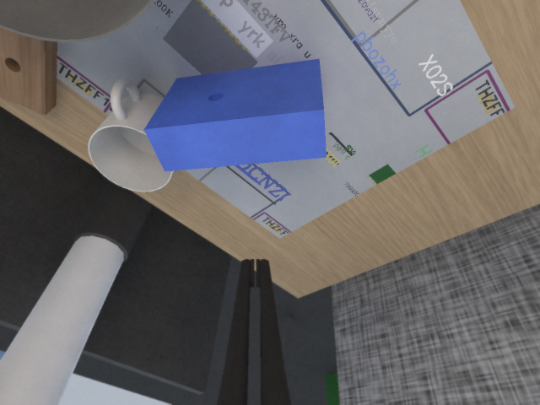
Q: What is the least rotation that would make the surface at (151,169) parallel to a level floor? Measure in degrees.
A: 89
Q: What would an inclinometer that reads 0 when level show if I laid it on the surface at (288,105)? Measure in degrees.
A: 90
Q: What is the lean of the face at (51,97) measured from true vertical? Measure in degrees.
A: 0
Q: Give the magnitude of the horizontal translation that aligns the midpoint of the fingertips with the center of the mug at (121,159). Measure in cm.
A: 17.0
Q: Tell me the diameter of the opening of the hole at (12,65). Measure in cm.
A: 1.4
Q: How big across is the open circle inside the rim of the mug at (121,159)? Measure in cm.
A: 8.4
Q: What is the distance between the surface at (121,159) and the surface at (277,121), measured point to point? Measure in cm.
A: 22.1
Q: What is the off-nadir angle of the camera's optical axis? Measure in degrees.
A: 45
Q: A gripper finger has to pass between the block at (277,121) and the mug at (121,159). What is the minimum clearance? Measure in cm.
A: 0.8
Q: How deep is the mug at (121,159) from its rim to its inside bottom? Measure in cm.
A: 6.6
